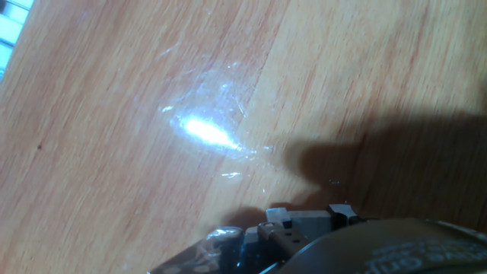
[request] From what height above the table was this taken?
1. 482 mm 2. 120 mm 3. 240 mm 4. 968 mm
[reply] 3
